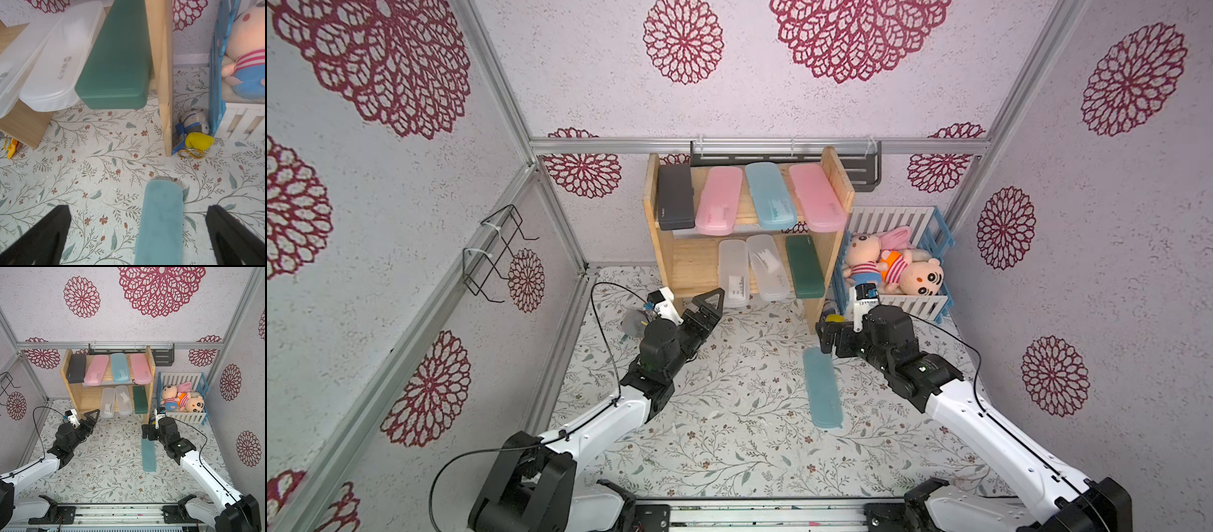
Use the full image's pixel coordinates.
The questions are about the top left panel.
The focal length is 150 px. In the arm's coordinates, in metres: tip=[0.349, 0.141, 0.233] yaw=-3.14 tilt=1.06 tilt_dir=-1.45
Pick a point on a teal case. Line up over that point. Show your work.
Teal case: at (159, 224)
Spot straight below the gripper: (162, 228)
Error right in the picture: about -0.005 m
Error up in the picture: about 0.005 m
Picture right, in the arm's axes = (cos(yaw), sin(yaw)) = (cos(-3.14), sin(-3.14)) = (-1.000, -0.002)
Picture up, in the arm's axes = (-sin(yaw), cos(yaw)) = (0.002, -1.000)
Move = error right * picture right + error up * picture up = -0.005 * (-1.000, -0.002) + 0.005 * (0.002, -1.000) = (0.005, -0.005) m
Goal = tip + move = (0.349, 0.141) + (0.005, -0.005) = (0.354, 0.136) m
Distance to move = sqrt(0.005^2 + (-0.005)^2) = 0.007 m
Lined up to begin with (within 0.02 m)? 0.007 < 0.02, so yes
